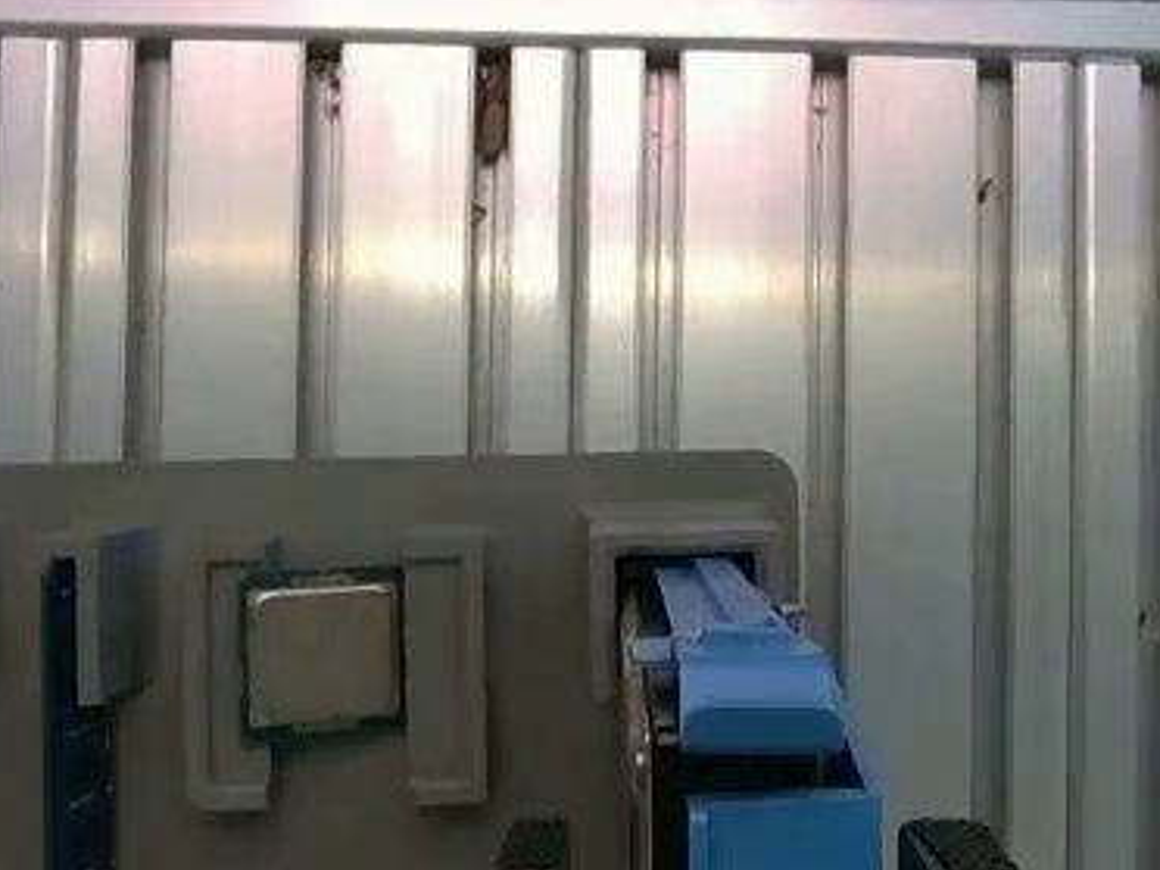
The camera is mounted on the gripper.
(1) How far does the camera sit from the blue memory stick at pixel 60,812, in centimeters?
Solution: 25
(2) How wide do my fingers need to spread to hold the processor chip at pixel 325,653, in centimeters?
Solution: 3
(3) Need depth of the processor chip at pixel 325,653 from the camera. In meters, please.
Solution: 0.27
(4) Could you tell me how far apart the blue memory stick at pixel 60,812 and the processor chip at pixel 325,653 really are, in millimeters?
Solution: 61
